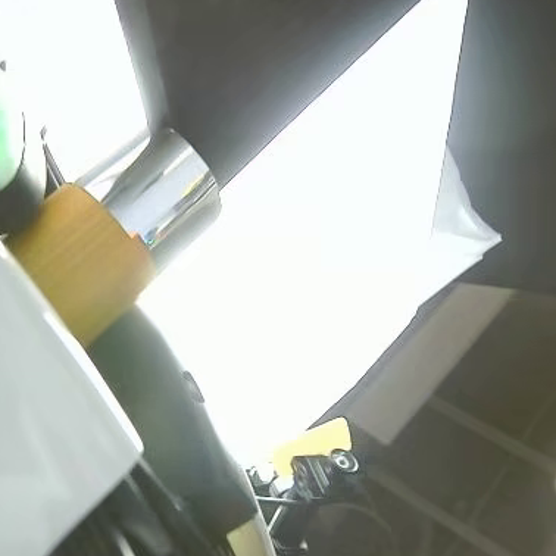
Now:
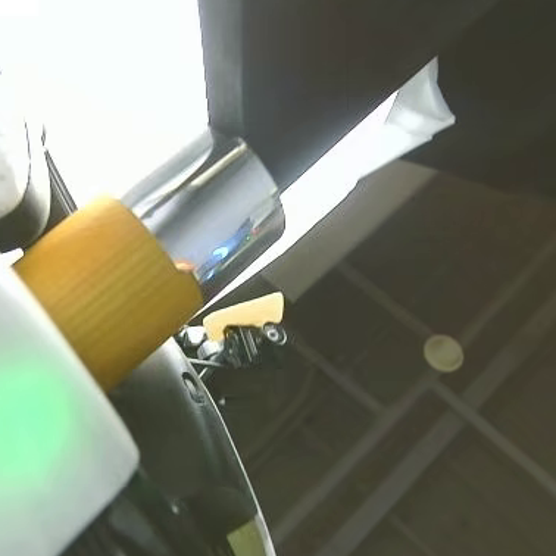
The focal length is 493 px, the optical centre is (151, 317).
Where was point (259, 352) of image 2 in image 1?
[331, 482]
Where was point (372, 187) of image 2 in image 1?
[447, 317]
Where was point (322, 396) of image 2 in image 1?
[446, 554]
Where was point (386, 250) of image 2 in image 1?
[479, 380]
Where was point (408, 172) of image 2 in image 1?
[481, 298]
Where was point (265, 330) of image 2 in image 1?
[333, 458]
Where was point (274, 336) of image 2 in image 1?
[344, 463]
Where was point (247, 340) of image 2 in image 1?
[317, 471]
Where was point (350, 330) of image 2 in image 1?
[460, 472]
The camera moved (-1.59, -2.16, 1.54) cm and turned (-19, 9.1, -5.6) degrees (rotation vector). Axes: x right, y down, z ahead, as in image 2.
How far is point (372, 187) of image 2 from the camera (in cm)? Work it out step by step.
Same point in image 1: (447, 317)
Lens distortion: too large to triangulate
Depth ≈ 224.5 cm
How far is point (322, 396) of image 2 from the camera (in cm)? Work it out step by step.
Same point in image 1: (446, 554)
Lens distortion: too large to triangulate
Depth ≈ 235.7 cm
